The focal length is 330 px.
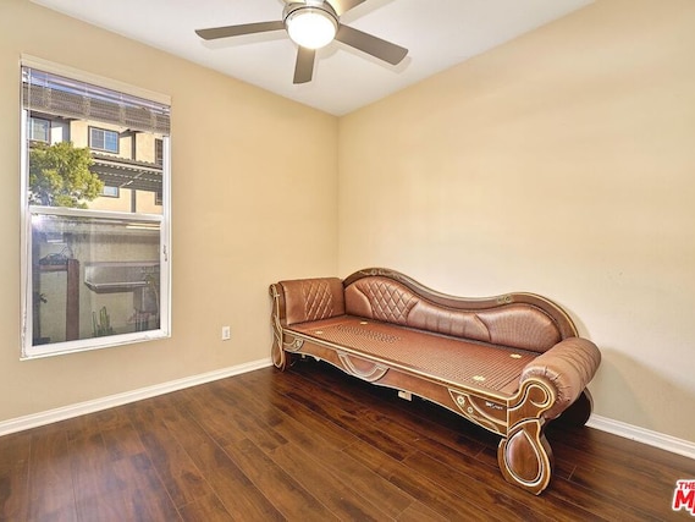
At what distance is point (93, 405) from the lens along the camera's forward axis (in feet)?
8.05

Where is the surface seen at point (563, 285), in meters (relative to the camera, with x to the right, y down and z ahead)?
(1.58, 0.18, 2.47)

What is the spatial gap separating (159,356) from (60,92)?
2115 millimetres

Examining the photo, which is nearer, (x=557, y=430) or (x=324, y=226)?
(x=557, y=430)

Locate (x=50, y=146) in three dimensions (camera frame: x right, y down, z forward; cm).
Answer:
(-211, -81, 230)

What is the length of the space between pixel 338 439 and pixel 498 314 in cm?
155

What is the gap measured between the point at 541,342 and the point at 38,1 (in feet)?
13.9

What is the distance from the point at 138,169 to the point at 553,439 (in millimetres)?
3653

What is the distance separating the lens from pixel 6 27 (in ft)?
6.96

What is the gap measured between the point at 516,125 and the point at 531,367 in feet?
6.39

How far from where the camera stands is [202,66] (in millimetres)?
2995

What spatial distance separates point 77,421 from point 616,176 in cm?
409

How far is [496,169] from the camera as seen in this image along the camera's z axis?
2.81m

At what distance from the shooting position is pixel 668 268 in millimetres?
2085

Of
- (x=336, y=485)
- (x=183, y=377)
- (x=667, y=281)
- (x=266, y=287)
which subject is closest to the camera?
(x=336, y=485)

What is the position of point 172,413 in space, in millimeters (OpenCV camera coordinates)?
(-1309, 1141, 2444)

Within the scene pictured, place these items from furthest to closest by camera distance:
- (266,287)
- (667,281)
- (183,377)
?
1. (266,287)
2. (183,377)
3. (667,281)

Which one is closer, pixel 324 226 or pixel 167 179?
pixel 167 179

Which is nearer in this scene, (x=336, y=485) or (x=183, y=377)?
(x=336, y=485)

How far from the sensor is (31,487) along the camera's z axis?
1.66 meters

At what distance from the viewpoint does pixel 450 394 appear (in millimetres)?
2016

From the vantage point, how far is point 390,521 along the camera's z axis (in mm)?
1490

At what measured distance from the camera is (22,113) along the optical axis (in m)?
2.17
